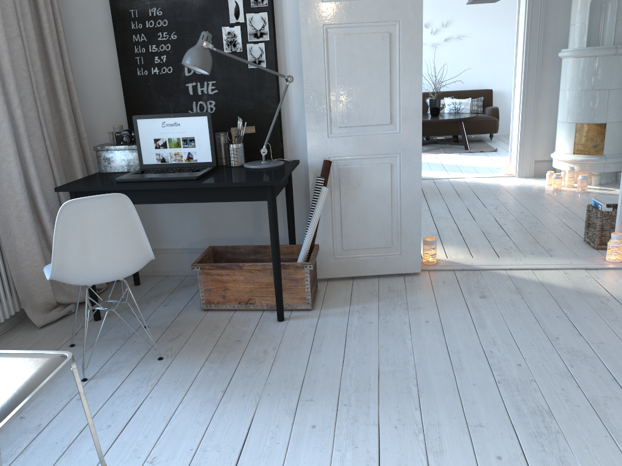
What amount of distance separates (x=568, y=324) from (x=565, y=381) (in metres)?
0.54

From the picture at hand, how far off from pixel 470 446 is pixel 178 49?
2.60m

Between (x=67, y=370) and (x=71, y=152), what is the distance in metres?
1.31

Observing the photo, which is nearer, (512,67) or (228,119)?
(228,119)

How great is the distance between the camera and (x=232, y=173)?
2847mm

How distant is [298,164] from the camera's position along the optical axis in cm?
332

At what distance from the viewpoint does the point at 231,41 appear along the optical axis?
10.1 feet

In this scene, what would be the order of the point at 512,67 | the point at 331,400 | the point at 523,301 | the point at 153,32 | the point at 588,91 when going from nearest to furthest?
the point at 331,400 → the point at 523,301 → the point at 153,32 → the point at 588,91 → the point at 512,67

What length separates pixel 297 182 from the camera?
335 centimetres

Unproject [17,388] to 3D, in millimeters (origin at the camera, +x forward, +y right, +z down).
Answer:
(1479, -806, 399)

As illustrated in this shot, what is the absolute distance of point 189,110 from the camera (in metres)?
3.24

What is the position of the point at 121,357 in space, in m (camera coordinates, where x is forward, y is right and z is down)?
(2.55, -0.90, 0.55)

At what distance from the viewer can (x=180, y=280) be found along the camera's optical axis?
11.5 feet

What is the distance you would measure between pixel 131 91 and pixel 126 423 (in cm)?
203

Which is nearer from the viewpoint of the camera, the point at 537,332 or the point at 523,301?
the point at 537,332

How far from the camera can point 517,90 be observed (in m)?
5.94

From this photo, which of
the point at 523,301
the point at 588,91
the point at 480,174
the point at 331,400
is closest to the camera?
the point at 331,400

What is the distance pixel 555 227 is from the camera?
4.19 metres

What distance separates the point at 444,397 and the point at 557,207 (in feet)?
10.7

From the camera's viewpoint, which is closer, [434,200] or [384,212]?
[384,212]

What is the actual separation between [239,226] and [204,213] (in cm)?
24

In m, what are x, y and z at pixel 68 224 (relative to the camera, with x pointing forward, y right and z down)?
(2.16, -0.97, -0.07)

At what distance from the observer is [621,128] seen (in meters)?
5.29
